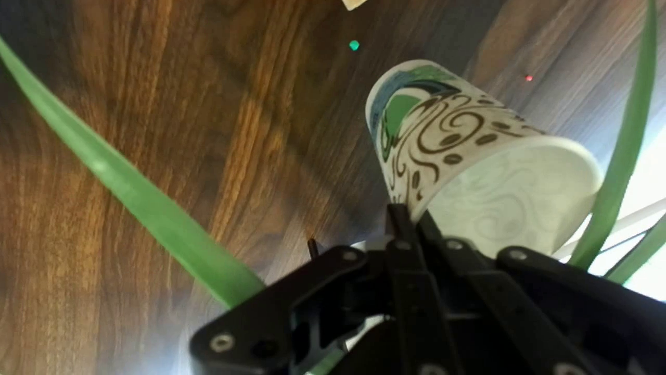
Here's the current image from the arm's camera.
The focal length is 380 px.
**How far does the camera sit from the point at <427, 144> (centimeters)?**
16.1cm

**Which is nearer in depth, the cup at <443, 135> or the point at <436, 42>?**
the cup at <443, 135>

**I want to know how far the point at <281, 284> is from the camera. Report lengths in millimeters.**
104mm

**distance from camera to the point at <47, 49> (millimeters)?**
198mm

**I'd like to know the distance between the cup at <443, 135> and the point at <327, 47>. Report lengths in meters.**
0.111m

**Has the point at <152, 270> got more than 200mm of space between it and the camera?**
yes

